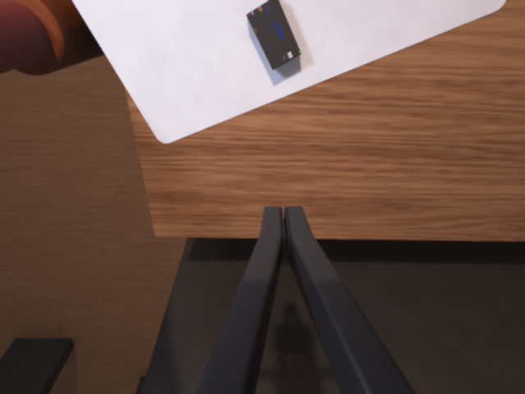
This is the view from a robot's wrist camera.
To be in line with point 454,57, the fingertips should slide 23.1 cm to the right.
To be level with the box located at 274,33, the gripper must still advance 27.9 cm.
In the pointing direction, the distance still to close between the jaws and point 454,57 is 30.0 cm.
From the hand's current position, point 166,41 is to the left.
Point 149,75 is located 33.2 cm from the end effector's fingertips.
